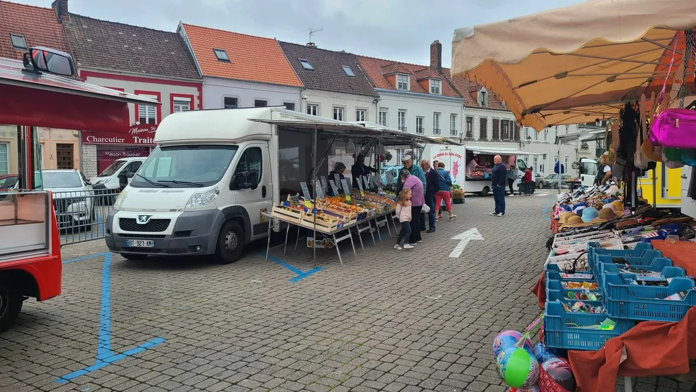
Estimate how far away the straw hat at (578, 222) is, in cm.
661.7
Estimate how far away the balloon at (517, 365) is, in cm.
311.9
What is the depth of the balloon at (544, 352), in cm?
325.2
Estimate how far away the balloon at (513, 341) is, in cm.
342.4
